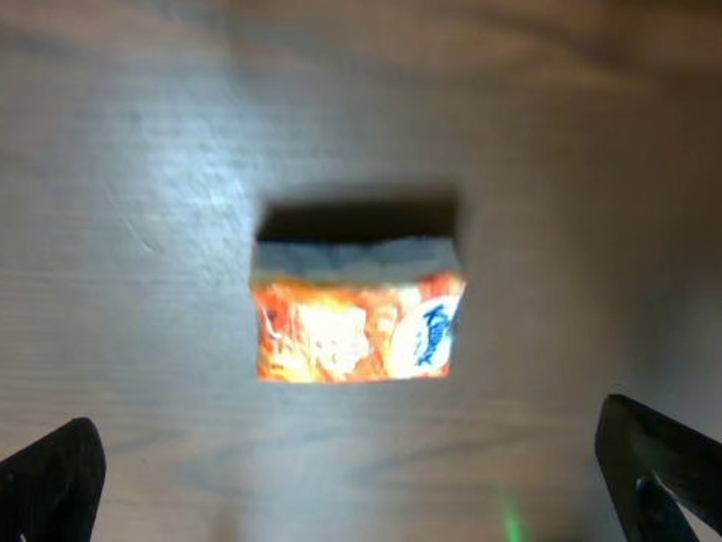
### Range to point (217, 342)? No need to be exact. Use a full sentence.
The camera sees point (217, 342) at a depth of 21 cm.

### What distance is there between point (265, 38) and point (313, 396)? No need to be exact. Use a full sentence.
The vector from point (265, 38) to point (313, 396) has a length of 16 cm.

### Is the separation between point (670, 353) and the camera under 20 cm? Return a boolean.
false

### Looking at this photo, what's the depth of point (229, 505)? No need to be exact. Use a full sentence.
The distance between the lens and point (229, 505) is 29 cm.

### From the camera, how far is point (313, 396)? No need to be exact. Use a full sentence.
The distance between the lens and point (313, 396) is 23 cm.

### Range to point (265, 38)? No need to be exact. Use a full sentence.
Point (265, 38) lies at roughly 14 cm from the camera.

